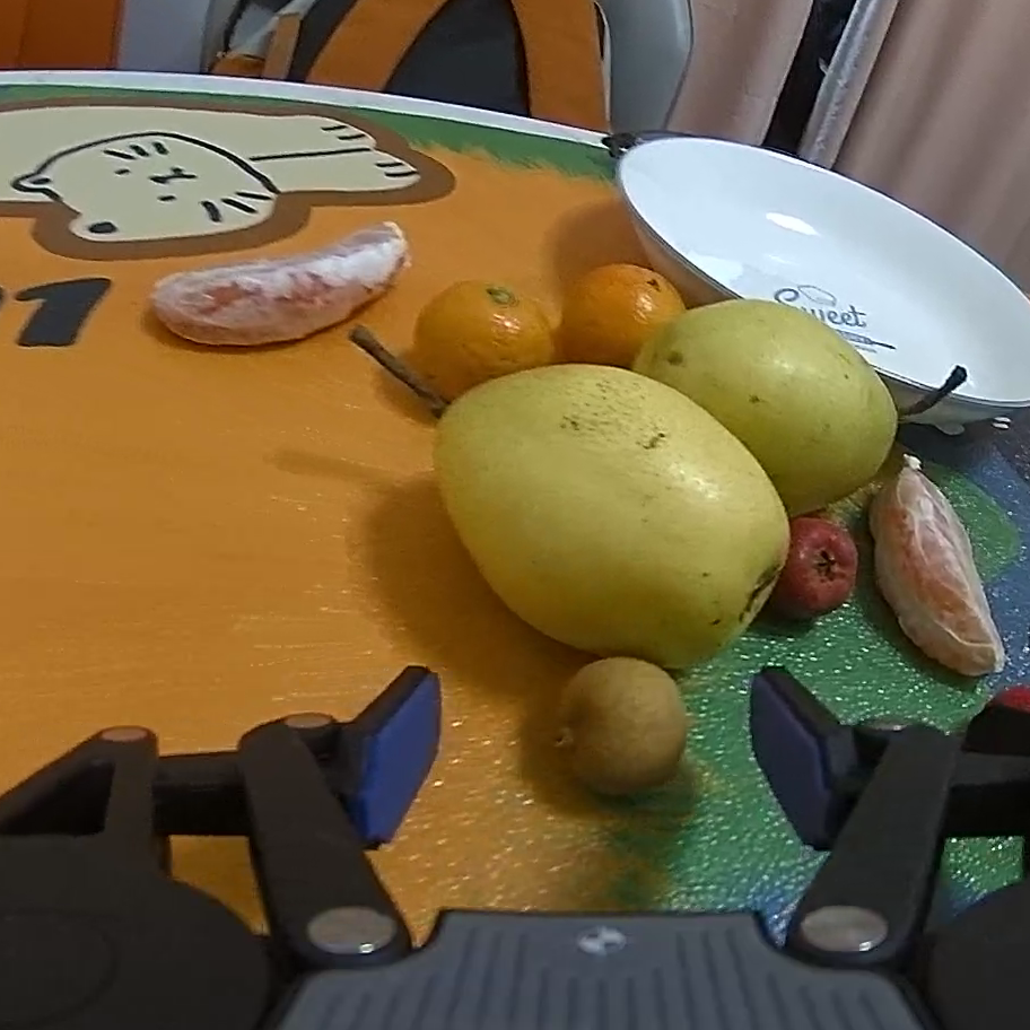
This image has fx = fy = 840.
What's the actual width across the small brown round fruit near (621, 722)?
2.5 cm

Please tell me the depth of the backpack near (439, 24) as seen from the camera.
62.7 cm

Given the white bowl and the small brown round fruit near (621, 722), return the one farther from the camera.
the white bowl

